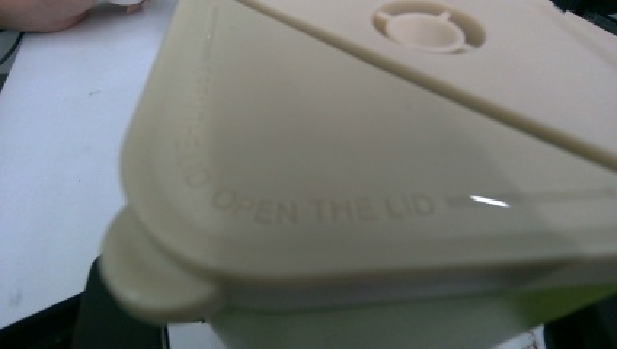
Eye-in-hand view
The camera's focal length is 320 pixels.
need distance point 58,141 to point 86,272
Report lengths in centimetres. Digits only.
9.9

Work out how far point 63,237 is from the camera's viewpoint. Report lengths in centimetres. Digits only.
15.6

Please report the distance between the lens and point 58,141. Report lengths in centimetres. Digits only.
19.6

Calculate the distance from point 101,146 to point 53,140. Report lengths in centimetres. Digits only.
3.2

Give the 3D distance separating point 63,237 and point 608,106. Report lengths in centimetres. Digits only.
20.0

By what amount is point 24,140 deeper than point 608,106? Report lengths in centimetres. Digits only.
16.2

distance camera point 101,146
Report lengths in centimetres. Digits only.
19.5

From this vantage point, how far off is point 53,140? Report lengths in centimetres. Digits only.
19.7

